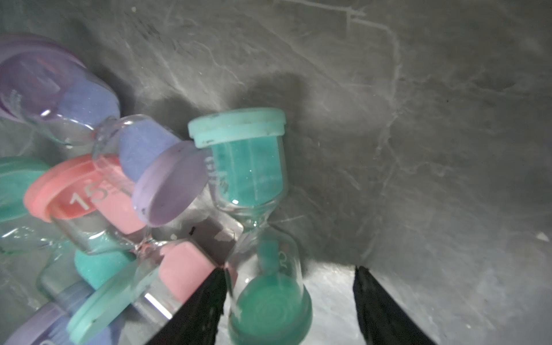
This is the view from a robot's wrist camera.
Operator: Relative to my fingertips, how far to the side is the teal hourglass near (x=254, y=167)?
Robot: 1.8 cm left
Operator: Which way, up or down in its own camera frame, should the end effector shift to point directly at the teal hourglass near (x=254, y=167)?
Robot: up
Operator: How far must I push the gripper forward so the fingertips line up with the teal hourglass near (x=254, y=167)?
Robot: 1.9 cm
